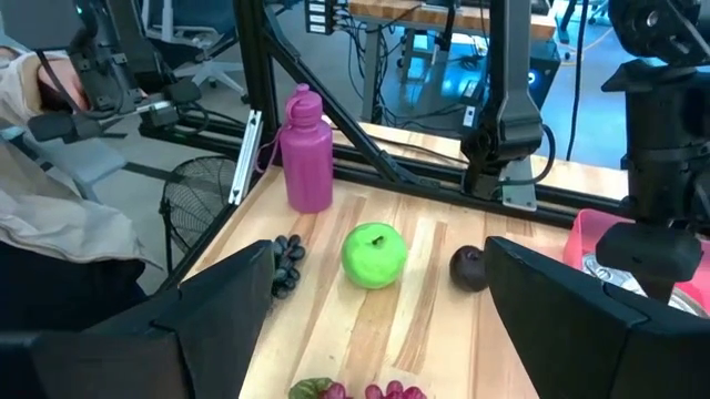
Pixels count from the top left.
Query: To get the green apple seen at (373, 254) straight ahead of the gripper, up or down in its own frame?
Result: down
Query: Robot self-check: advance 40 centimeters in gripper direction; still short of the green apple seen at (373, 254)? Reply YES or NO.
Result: NO
